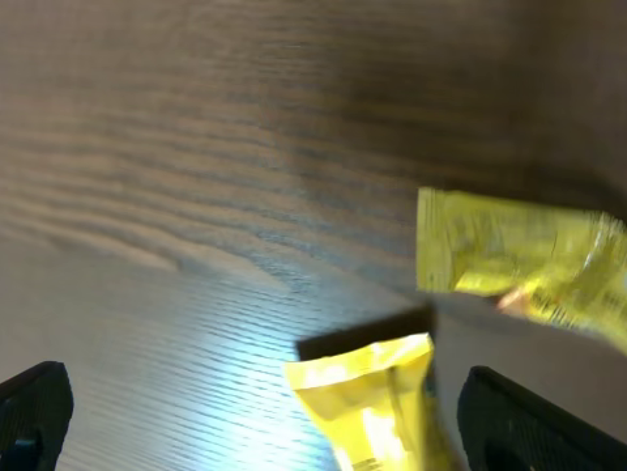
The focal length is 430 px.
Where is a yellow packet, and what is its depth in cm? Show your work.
Pixel: (367, 401)
Edge pixels: (316, 424), (434, 401)
Size in pixels = √((434 − 316)² + (424 − 401)²) = 120 px
Actual size ≈ 5.1 cm
Distance from the camera = focal length × actual size ÷ size in pixels = 430 × 5.1 ÷ 120 = 18.3 cm
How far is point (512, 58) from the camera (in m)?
0.177
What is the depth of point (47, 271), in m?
0.240
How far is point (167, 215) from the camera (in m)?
0.220
